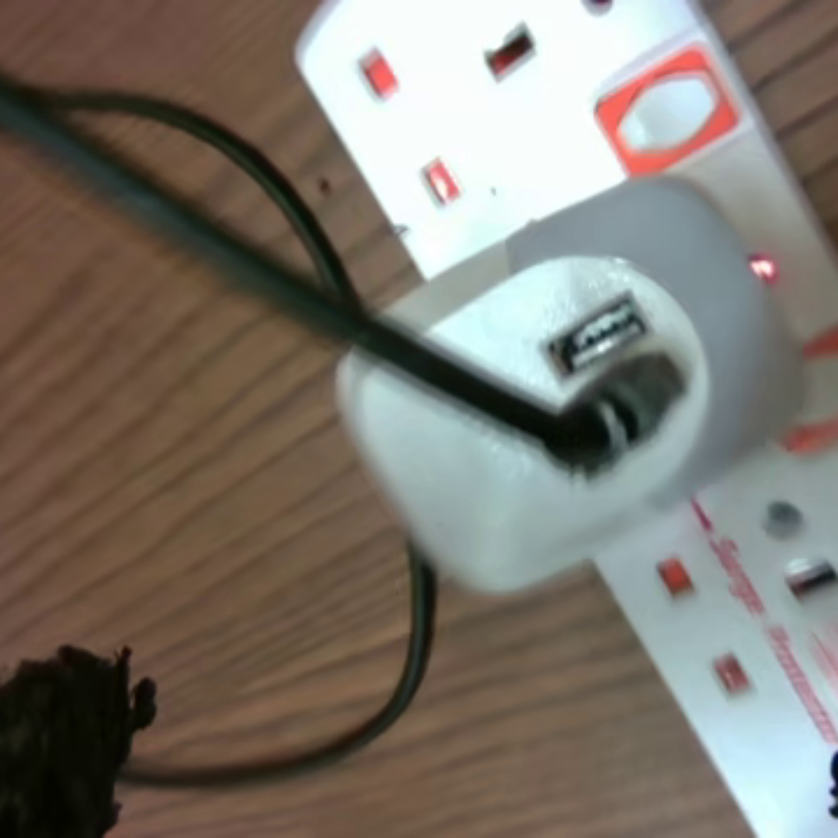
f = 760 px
gripper line-up move for the white adapter @ <615, 289>	1.6 centimetres right, 4.4 centimetres up.
approach-axis distance from fingertips to the white adapter @ <615, 289>	2.8 centimetres.
